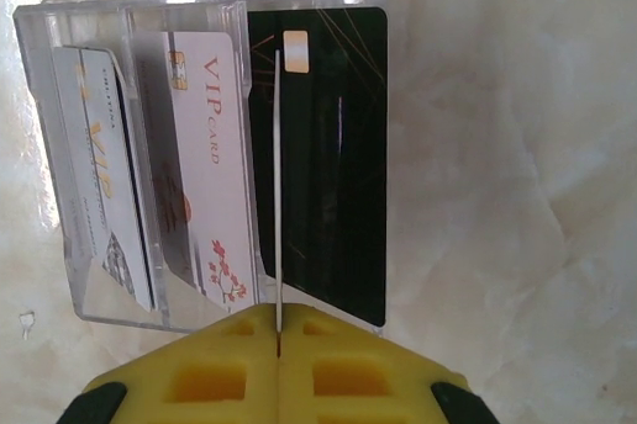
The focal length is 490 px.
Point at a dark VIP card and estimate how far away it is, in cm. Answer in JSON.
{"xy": [333, 80], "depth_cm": 12.2}
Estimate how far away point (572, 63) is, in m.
0.172
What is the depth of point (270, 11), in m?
0.130
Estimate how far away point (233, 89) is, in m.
0.126
